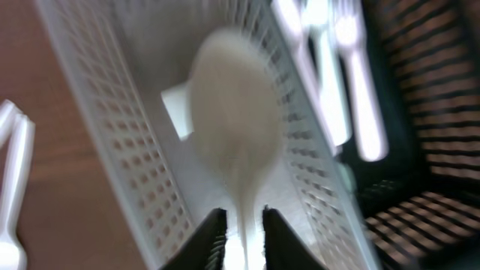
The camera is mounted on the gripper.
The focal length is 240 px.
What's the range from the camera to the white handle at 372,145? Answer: ~236 millimetres
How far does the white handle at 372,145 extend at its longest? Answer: ~109 millimetres
